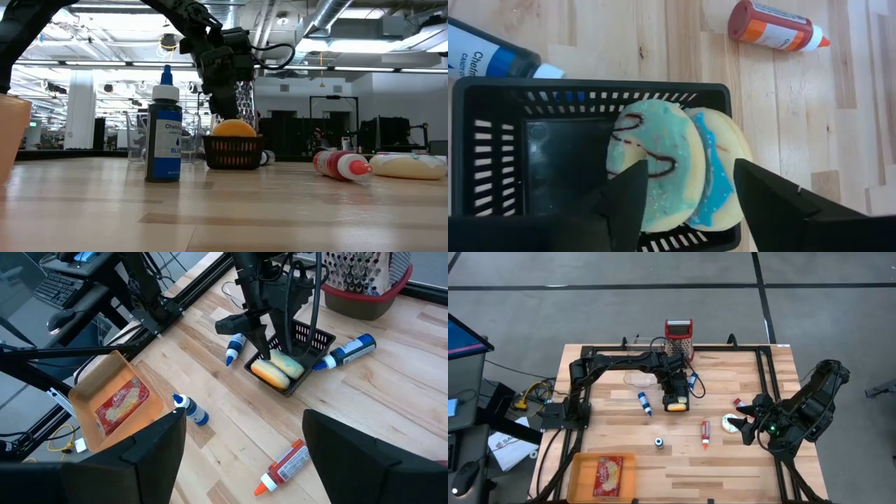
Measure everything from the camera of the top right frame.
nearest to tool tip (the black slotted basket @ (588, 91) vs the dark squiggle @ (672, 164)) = The dark squiggle
